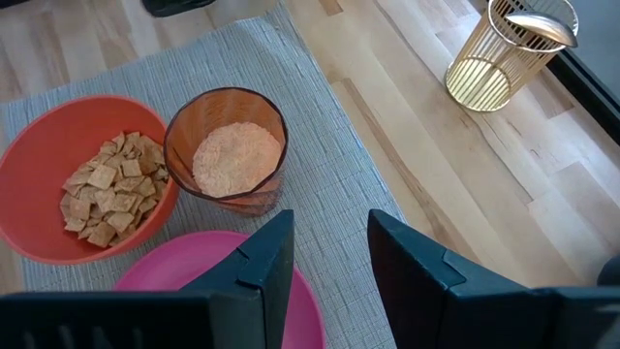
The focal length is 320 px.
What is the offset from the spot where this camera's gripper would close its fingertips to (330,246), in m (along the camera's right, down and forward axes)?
(0.012, 0.051, 0.204)

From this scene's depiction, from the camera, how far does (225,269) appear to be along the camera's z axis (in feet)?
0.212

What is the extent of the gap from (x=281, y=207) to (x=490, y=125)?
257 millimetres

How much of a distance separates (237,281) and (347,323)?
260 millimetres

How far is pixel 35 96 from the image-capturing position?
1.227ft

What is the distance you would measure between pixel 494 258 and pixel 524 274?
0.031 m

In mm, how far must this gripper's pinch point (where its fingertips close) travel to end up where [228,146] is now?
177

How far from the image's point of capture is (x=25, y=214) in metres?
0.268

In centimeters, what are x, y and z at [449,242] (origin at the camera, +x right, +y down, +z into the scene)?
(14.2, 6.6, 31.5)

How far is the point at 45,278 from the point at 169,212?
0.501 ft

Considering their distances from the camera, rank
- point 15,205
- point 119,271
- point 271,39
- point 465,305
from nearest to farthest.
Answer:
1. point 465,305
2. point 15,205
3. point 119,271
4. point 271,39

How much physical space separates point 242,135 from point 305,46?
0.637 ft

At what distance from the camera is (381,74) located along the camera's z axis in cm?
38.5

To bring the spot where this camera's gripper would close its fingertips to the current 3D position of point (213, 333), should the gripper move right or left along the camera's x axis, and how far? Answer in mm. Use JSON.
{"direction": "left", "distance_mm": 21}

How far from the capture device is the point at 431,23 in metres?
0.413

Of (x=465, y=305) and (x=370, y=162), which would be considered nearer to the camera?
(x=465, y=305)

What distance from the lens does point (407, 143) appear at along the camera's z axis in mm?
352

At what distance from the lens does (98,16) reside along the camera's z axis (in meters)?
0.418

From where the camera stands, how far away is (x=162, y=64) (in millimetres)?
389

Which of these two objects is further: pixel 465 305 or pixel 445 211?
pixel 445 211

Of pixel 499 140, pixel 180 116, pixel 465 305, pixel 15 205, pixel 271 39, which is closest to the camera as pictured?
pixel 465 305

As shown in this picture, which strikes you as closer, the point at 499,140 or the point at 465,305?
the point at 465,305

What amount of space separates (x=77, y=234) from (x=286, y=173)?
20.5 centimetres

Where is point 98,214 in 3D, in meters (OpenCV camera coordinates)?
(-0.193, 0.035, 0.290)

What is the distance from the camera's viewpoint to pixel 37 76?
0.385 metres

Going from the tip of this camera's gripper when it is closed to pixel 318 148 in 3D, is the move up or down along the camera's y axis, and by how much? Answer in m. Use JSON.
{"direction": "up", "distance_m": 0.049}

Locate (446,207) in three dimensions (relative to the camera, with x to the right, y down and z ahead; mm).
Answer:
(144, 33, 327)
